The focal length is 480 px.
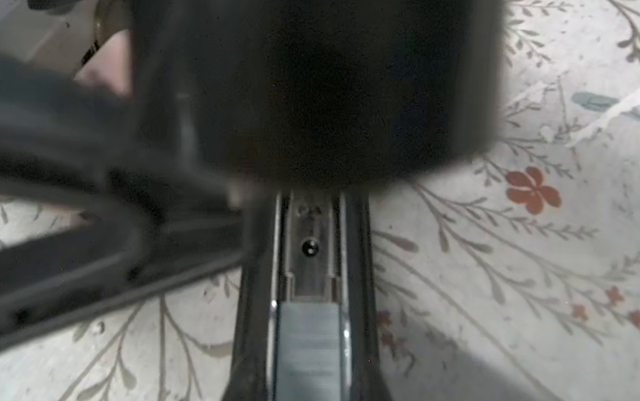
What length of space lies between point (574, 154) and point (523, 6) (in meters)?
0.060

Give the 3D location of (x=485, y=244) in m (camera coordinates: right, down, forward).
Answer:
(0.045, 0.010, 0.138)

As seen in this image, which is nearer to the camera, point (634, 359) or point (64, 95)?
point (64, 95)

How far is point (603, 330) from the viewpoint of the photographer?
0.417ft

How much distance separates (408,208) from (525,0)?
0.301 feet

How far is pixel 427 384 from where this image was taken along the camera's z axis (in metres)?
0.127

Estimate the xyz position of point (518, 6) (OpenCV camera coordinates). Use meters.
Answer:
(0.073, -0.068, 0.172)

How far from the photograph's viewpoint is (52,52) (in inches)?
5.66

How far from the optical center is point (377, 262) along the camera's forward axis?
14.0 centimetres

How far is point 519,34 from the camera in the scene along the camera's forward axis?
166 mm

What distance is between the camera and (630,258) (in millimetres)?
133

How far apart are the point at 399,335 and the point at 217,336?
0.158 feet

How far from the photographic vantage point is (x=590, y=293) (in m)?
0.131

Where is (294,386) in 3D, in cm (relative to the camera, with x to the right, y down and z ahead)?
(-0.5, 3.0, 9.5)

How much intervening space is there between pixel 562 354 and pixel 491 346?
1.6 cm

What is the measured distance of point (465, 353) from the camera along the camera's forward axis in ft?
0.422

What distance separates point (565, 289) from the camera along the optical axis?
132 millimetres

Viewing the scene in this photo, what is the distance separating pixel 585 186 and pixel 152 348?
128 mm

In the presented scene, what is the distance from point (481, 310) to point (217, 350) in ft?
0.227
